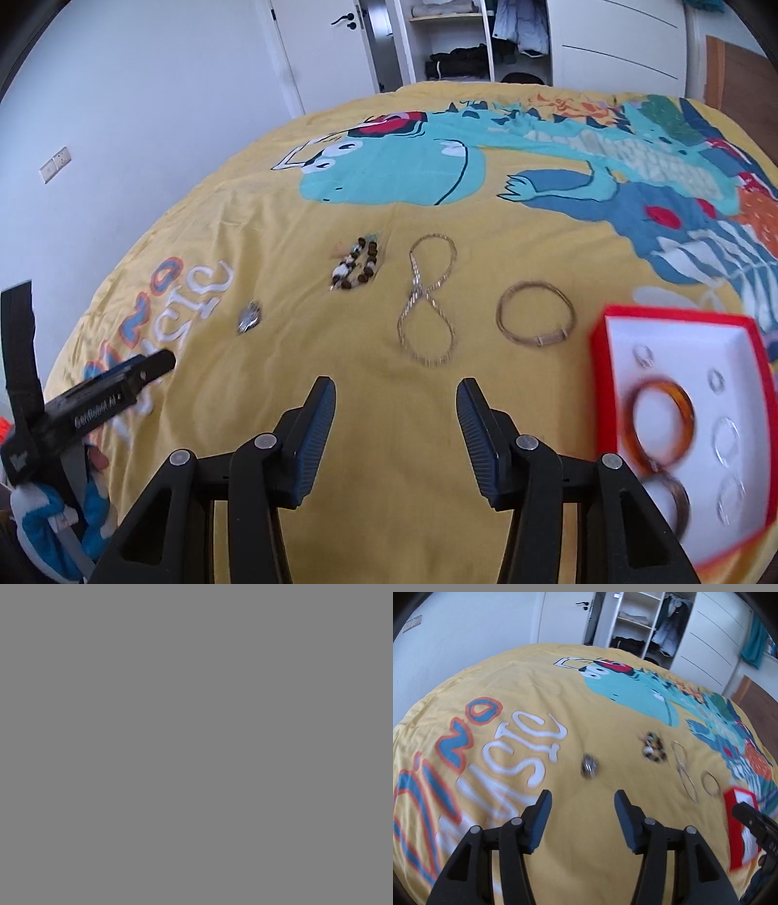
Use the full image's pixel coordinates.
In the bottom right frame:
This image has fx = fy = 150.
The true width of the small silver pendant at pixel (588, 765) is 25 millimetres.
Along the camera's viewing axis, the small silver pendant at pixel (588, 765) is 222 millimetres out.
